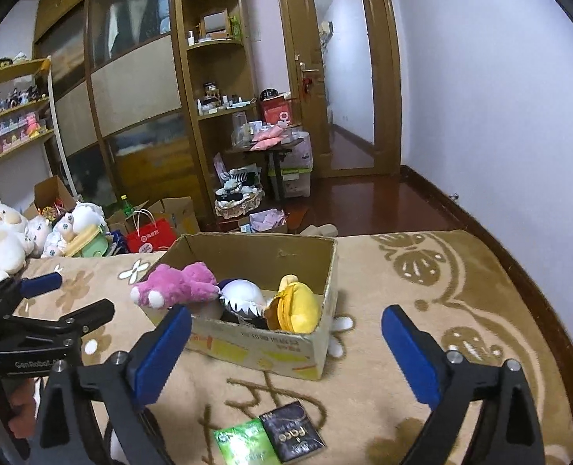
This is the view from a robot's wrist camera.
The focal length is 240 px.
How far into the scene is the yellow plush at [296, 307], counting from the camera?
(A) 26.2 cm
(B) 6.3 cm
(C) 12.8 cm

A

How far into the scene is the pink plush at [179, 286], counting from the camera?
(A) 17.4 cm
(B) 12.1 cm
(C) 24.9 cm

C

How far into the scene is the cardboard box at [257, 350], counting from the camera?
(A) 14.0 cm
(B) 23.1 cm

B

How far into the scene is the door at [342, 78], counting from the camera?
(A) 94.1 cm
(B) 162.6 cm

B

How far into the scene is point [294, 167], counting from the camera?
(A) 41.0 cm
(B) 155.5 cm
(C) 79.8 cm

B

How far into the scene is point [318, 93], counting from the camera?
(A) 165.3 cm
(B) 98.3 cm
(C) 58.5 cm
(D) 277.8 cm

A

